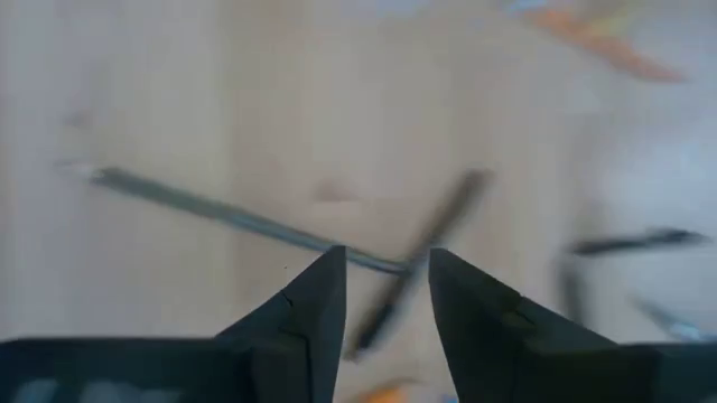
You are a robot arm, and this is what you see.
Query: The spot at (370, 100) vs the spot at (31, 288): is the first one farther from the camera?
Result: yes
Query: Can you tell how far the spot at (55, 52) is from the camera? Tell me briefly.
Result: Around 16.9 cm.
Query: What's the z-distance of the spot at (222, 80) from the camera? Tell me briefly.
Result: Roughly 19.3 cm.
Query: Please tell me the depth of the spot at (396, 314) as seen from the camera. Tell me briefly.
Result: 21.7 cm from the camera.
Query: In this picture, how far from the camera is the spot at (264, 106)? Tell me briefly.
Result: 20.0 cm from the camera.
Query: So how far away from us is the spot at (416, 272) in this picture? Tell me briefly.
Result: It's roughly 22.2 cm from the lens.
